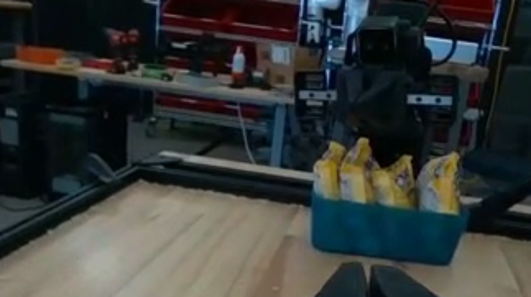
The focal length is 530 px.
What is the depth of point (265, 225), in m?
0.687
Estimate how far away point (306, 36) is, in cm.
323.3
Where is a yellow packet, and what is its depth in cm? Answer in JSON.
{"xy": [327, 166], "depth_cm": 62.4}
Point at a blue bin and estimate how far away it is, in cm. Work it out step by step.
Pixel: (357, 228)
Edge pixels: (311, 222), (458, 238)
Size in pixels = sqrt((458 - 311)^2 + (238 - 222)^2) = 148 px
Real size ≈ 17.3 cm
Distance = focal length * real size / size in pixels = 530 * 17.3 / 148 = 62.0 cm
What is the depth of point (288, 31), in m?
4.559
